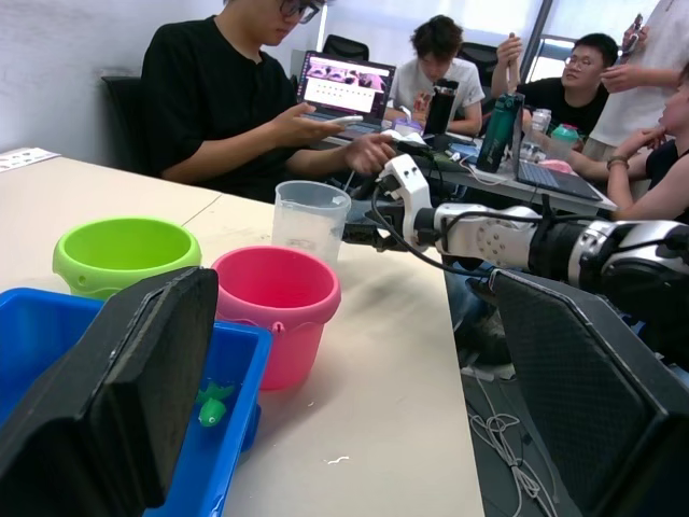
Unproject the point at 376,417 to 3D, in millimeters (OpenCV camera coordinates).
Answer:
(30, 139, 371)

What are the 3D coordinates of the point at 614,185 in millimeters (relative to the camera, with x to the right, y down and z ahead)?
(832, -223, 1277)

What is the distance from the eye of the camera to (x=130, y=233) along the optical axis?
0.419 m

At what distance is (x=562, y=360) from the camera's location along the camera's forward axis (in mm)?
70

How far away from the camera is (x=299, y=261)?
1.392 ft

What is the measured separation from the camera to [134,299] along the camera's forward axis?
0.070m

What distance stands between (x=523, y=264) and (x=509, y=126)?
35.03 inches

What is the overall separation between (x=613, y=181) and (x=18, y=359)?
1487mm

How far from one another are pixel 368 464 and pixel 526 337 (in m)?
0.285

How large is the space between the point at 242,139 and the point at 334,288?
0.653 m

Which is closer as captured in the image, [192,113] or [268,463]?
[268,463]

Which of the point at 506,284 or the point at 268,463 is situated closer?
the point at 506,284

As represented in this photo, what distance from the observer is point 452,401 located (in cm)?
40.6

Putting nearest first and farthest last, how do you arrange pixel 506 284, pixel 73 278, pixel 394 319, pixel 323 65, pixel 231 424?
pixel 506 284 < pixel 231 424 < pixel 73 278 < pixel 394 319 < pixel 323 65

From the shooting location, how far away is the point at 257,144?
91.1 centimetres

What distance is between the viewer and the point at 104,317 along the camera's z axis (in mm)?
66

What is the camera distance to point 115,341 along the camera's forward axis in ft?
0.198

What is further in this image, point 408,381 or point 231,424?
point 408,381

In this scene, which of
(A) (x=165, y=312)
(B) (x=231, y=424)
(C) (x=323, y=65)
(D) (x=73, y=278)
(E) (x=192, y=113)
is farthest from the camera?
(C) (x=323, y=65)

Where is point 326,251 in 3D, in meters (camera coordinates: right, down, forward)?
(-0.020, -0.009, 0.536)

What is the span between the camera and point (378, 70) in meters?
1.369

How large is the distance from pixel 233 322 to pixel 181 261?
0.078 meters

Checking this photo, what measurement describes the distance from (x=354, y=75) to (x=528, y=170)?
635 mm
